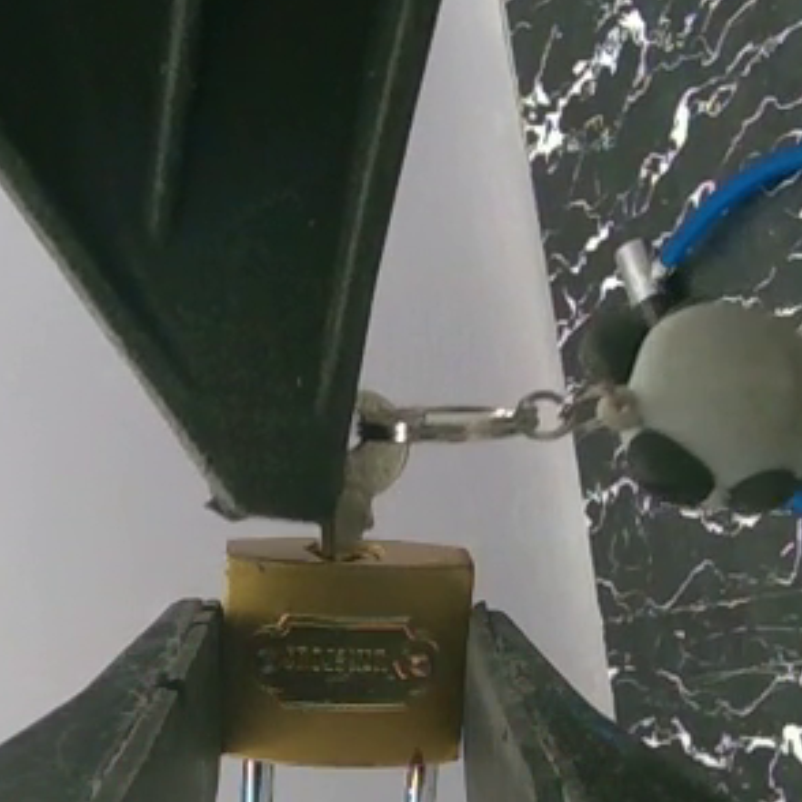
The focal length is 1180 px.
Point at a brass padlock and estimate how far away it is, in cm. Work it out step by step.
Position in the image: (342, 653)
Opposite edges: (343, 766), (348, 550)
Size in pixels = sqrt((348 - 343)^2 + (766 - 550)^2) = 216 px
Physical size: about 2.6 cm
Depth = focal length * physical size / size in pixels = 1180 * 2.6 / 216 = 14.2 cm
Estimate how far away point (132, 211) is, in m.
0.12
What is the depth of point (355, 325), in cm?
12.7
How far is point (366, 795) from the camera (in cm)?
73.9
